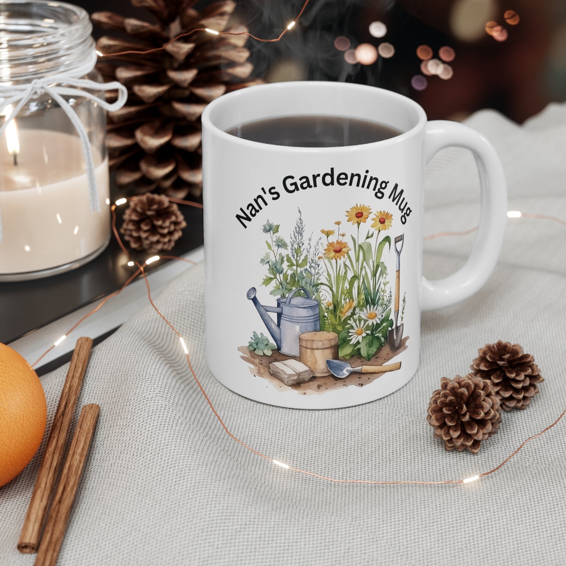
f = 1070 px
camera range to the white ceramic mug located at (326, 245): 0.373 meters
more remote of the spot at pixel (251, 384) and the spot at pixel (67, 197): The spot at pixel (67, 197)
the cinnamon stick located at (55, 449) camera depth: 0.372 meters
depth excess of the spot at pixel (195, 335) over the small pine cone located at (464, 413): 0.072 meters
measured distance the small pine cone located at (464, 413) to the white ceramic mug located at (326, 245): 0.077 meters
